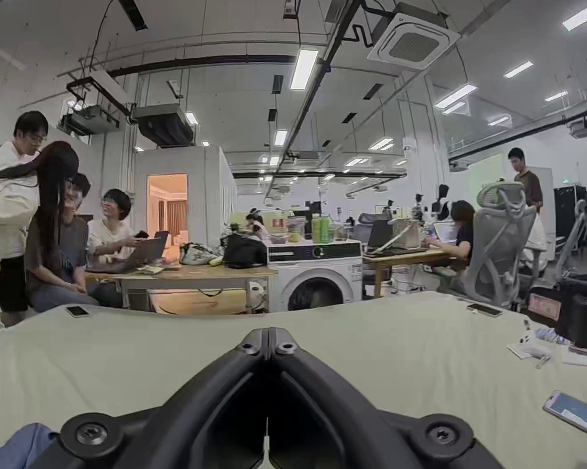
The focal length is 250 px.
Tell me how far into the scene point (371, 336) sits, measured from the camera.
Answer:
2.7 ft.
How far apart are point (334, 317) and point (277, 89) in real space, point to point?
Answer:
24.7 ft.
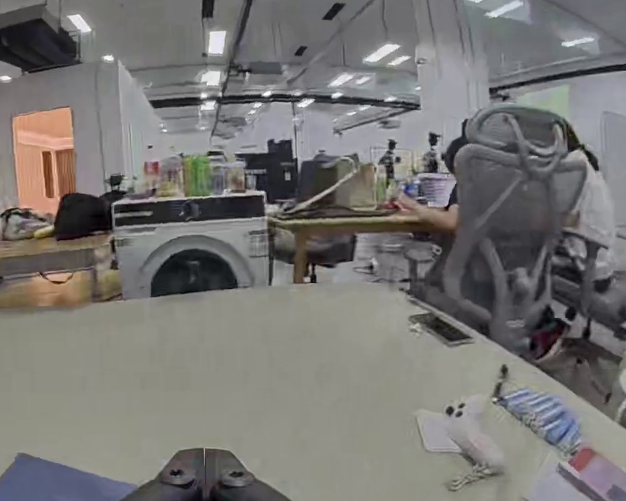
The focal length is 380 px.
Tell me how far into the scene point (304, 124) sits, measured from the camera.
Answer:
26.9 ft.
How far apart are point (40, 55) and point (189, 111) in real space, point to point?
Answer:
11.9 ft.
